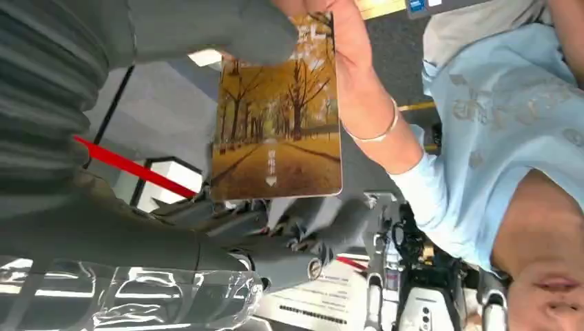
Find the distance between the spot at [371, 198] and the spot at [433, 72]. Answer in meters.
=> about 3.121 meters
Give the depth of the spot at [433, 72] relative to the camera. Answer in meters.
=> about 0.759 meters
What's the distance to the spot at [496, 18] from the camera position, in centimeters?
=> about 58.8 centimeters
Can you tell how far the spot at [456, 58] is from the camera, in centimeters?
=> about 67.4 centimeters
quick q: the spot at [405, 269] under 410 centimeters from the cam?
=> yep
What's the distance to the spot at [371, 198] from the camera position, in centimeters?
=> about 374.8 centimeters
